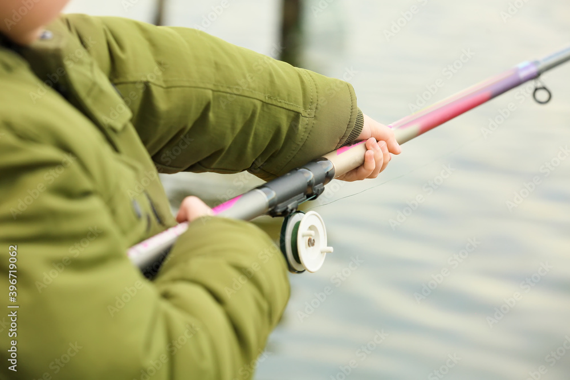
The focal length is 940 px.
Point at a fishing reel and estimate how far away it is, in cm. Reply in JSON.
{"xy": [304, 241], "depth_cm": 100.1}
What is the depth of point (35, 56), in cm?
77.4
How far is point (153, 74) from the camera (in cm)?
94.9
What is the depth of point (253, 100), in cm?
101.7
